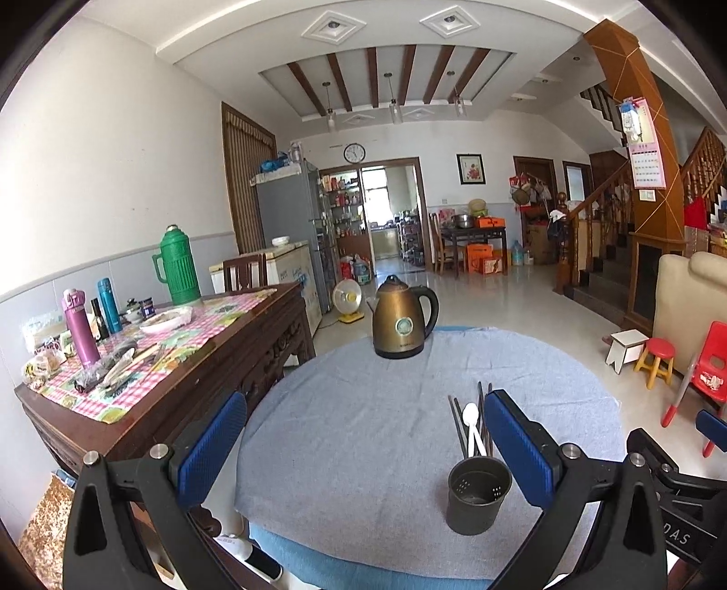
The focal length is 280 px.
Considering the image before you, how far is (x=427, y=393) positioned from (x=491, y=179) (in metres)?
4.865

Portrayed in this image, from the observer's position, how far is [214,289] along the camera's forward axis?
73.33 inches

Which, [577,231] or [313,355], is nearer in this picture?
[313,355]

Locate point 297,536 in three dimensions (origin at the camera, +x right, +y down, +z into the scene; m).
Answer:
(-0.096, 0.331, 0.302)

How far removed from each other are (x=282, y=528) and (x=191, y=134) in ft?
8.296

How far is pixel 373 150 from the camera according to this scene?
13.734 ft

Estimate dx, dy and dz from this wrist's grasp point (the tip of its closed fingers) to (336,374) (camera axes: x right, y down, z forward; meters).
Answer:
(-0.072, 0.140, 0.628)

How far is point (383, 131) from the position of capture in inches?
158.89

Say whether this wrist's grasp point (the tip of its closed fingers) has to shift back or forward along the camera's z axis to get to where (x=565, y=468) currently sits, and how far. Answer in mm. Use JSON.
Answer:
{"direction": "back", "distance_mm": 73}

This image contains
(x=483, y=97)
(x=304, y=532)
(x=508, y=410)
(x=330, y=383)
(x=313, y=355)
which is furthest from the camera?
(x=483, y=97)

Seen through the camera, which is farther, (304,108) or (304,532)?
(304,108)

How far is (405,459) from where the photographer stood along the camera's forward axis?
0.441 m

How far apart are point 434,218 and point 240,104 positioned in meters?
3.433

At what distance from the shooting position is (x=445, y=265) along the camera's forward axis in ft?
14.938

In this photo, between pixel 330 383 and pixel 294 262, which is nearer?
pixel 330 383

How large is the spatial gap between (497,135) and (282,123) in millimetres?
3669

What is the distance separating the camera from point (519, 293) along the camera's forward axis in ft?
9.724

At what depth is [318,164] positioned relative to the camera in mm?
4313

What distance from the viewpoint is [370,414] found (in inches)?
22.86

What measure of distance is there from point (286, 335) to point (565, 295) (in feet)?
10.424

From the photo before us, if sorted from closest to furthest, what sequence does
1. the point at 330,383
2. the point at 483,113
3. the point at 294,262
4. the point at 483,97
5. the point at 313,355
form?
1. the point at 330,383
2. the point at 313,355
3. the point at 294,262
4. the point at 483,97
5. the point at 483,113

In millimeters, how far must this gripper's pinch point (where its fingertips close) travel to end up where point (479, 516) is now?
281

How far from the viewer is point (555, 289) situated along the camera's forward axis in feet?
9.463

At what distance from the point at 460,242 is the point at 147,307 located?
14.343 ft

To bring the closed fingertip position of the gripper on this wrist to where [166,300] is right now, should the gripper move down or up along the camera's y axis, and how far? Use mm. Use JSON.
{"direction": "up", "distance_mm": 105}

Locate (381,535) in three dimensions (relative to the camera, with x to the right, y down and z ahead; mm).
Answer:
(26, 314, 298)

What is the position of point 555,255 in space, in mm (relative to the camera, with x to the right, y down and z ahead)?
(3313, -968, 3920)
